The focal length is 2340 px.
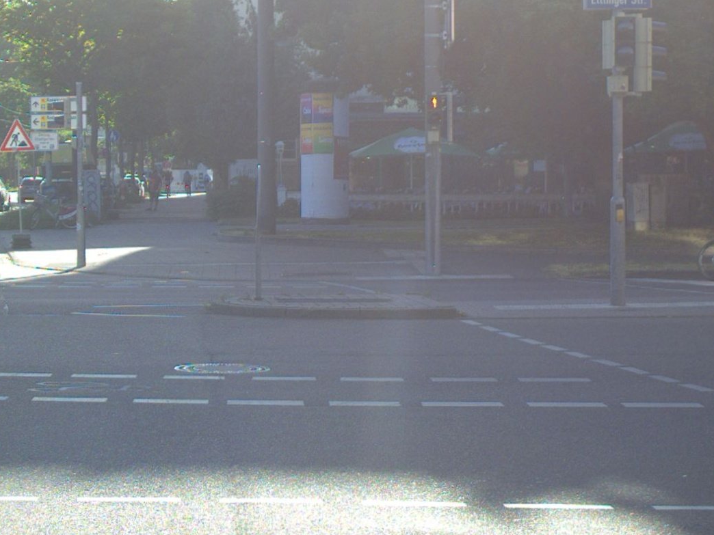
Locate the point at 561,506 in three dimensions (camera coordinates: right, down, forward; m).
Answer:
(1.01, 1.18, 11.71)

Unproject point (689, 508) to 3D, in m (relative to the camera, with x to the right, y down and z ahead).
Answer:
(1.64, 1.18, 11.66)

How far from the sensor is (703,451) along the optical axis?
1413cm

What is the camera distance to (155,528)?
10649 mm

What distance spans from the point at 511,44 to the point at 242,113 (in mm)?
28137

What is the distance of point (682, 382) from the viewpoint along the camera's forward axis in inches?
719

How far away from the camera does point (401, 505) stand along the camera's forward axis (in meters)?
11.7

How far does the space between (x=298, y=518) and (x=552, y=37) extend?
34409mm

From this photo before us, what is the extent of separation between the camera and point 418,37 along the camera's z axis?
45.3 metres

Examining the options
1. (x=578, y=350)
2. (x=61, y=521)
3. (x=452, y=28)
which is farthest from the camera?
(x=452, y=28)

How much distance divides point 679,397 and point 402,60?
29454mm

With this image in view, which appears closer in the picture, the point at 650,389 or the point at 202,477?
the point at 202,477

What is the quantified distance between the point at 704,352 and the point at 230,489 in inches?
370

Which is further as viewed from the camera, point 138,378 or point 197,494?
point 138,378

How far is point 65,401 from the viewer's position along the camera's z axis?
16.4 meters

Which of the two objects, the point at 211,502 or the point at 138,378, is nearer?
the point at 211,502

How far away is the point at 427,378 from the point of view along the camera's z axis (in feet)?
60.5

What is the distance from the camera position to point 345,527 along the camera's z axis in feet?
35.5

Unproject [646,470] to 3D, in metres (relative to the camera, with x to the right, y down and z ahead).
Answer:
(1.62, 1.13, 13.24)

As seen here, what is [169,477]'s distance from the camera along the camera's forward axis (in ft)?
40.8

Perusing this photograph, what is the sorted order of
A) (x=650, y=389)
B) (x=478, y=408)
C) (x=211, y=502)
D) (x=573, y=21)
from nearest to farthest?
(x=211, y=502), (x=478, y=408), (x=650, y=389), (x=573, y=21)

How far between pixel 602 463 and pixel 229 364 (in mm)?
6431

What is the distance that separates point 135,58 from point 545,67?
103 feet
